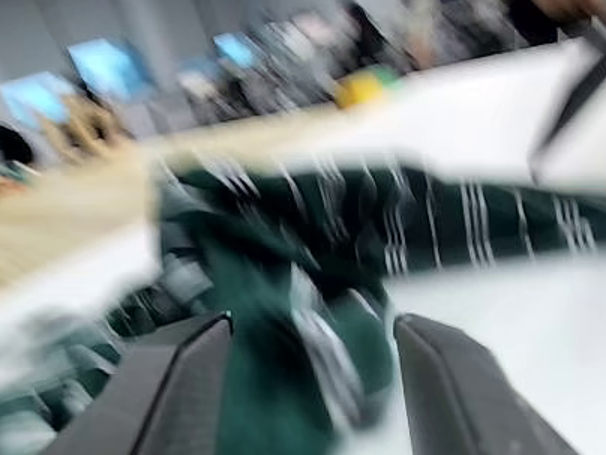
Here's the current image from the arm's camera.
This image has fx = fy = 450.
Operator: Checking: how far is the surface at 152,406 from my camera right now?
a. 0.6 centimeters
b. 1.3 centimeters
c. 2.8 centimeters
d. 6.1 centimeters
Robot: d
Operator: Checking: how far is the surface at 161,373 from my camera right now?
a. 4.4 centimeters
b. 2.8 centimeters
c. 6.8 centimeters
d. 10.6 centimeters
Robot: c
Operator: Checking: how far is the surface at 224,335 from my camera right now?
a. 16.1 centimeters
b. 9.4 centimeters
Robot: b
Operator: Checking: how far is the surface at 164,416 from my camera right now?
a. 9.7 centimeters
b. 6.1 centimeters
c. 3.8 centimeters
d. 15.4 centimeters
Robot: b
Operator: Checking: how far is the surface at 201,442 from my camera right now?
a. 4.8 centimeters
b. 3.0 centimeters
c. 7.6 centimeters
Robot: c
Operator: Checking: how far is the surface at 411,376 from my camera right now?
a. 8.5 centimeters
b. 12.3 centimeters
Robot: a
